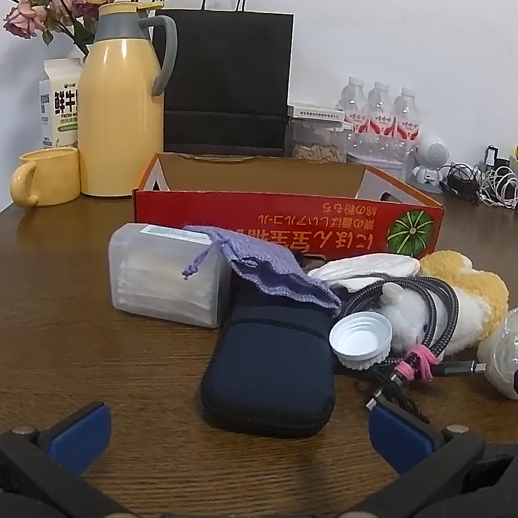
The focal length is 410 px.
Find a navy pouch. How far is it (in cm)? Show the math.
Location: (269, 377)
Edges: (215, 348), (334, 388)
Size in the image = √((334 − 215)² + (388 − 348)²) = 126 px
Actual size ≈ 7.3 cm
Depth = focal length × actual size ÷ size in the image = 410 × 7.3 ÷ 126 = 23.8 cm
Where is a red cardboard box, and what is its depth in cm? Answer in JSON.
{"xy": [329, 210], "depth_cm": 38.8}
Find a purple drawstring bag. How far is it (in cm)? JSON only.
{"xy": [265, 264], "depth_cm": 25.4}
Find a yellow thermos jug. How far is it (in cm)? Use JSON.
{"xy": [121, 90], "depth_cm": 51.7}
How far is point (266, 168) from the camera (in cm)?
58.3
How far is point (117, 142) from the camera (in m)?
0.555
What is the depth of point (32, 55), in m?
0.666
